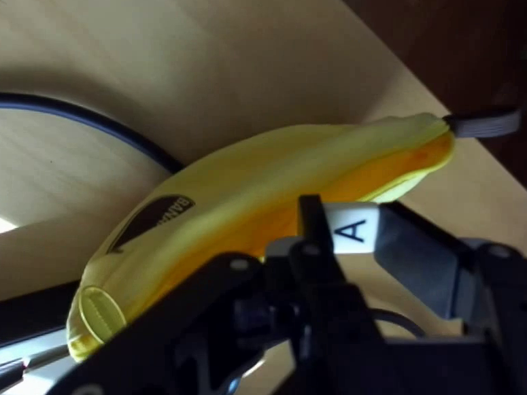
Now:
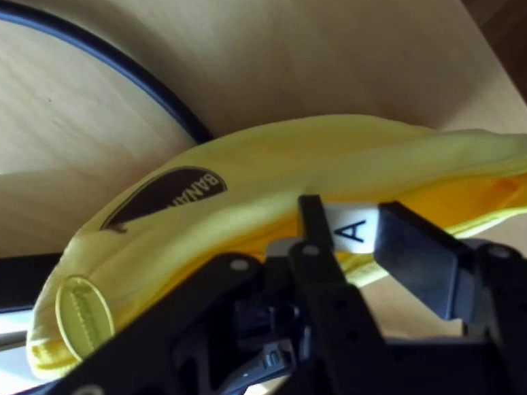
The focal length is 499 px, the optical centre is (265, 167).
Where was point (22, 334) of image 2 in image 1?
[62, 348]
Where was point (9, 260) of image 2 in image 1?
[39, 292]
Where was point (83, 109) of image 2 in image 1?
[78, 164]
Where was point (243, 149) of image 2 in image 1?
[210, 175]
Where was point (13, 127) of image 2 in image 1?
[26, 187]
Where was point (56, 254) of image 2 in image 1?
[76, 281]
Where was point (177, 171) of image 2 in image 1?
[158, 200]
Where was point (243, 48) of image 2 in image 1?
[197, 93]
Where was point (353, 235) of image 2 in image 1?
moved
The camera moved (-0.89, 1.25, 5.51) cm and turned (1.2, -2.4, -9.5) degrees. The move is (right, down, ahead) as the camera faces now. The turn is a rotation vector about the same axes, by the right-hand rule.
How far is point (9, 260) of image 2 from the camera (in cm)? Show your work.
In image 1: (39, 292)
Lens distortion: small
With the camera's turn undone = (39, 292) rotated by (-1.2, 2.4, 9.5) degrees = (45, 264)
Parallax in x = 45 - 9 = 36 px
Pixels from centre = 45 - 265 = -220 px
Depth = (focal length * move right - pixels from centre * move ahead) / parallax = (499 * (-0.89) - (-220) * 5.51) / 36 = (-444.11 - (-1212.2)) / 36 = 768.09 / 36 = 21.3 cm
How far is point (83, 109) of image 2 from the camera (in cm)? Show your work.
In image 1: (78, 164)
Lens distortion: small
With the camera's turn undone = (78, 164) rotated by (-1.2, 2.4, 9.5) degrees = (104, 146)
Parallax in y = 146 - 109 = 37 px
Pixels from centre = 146 - 167 = -21 px
Depth = (focal length * move down - pixels from centre * move ahead) / parallax = (499 * 1.25 - (-21) * 5.51) / 37 = (623.75 - (-115.71)) / 37 = 739.46 / 37 = 20.0 cm
